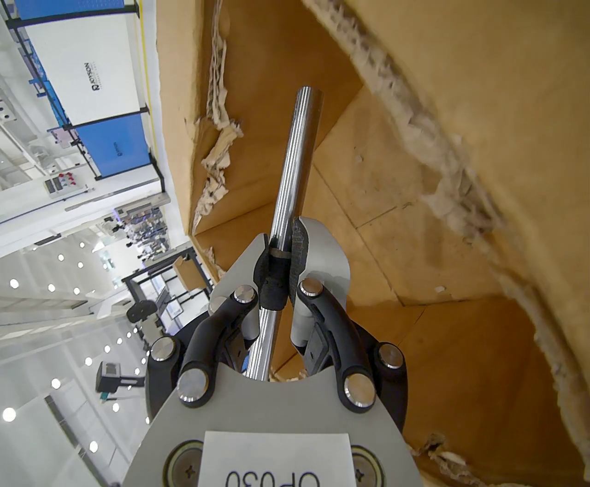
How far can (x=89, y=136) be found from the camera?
3.03 metres

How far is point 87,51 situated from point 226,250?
3.31 metres

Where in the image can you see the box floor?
[391, 222]

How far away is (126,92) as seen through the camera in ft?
9.20

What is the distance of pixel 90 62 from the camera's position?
2.23 m

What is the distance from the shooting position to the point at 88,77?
2.35 m

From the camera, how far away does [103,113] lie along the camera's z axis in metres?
2.87

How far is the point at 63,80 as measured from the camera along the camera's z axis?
2.20 meters

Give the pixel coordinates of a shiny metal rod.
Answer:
(298, 152)

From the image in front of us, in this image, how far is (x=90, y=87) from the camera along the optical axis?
245.3 centimetres

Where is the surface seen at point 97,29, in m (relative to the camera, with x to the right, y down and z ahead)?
(-1.894, -2.059, 1.975)

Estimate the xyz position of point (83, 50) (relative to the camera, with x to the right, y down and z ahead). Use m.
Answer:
(-2.112, -1.914, 2.075)

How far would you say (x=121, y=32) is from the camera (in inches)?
84.29
